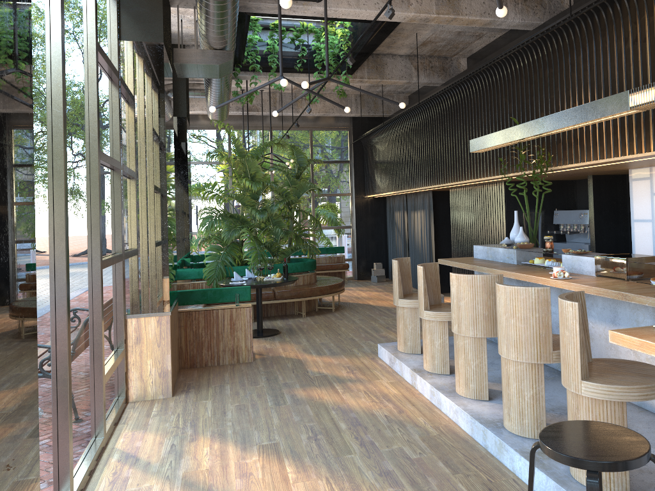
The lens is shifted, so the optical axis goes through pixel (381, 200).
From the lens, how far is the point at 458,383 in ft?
14.9

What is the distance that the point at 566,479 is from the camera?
3070 mm

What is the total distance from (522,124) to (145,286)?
3885 mm

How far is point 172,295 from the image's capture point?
5529mm

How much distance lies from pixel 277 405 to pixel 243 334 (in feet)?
5.36

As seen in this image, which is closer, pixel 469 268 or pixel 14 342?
pixel 14 342

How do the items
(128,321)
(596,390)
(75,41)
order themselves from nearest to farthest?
1. (596,390)
2. (75,41)
3. (128,321)

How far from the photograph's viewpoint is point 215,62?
20.7ft

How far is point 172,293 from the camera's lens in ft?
18.2

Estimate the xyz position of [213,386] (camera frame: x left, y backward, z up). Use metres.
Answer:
(1.62, -5.49, -1.80)

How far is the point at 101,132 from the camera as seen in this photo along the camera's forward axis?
4576mm

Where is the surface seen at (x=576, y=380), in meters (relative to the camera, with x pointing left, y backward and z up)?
(-1.02, -2.97, -0.94)

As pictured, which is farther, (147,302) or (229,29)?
(229,29)

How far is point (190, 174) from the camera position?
9.79 m

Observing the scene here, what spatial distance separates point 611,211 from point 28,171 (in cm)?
724

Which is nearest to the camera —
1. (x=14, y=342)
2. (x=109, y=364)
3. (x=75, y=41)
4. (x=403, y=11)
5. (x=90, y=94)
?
(x=14, y=342)

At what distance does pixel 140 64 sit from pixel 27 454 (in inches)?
177

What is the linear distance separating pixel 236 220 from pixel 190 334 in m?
3.65

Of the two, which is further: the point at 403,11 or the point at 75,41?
the point at 403,11

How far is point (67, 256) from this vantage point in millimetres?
3230

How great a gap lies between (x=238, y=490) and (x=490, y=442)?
162cm

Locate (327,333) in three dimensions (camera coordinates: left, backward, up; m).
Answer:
(0.74, -7.78, -1.83)

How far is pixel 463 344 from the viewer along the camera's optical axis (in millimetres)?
4472
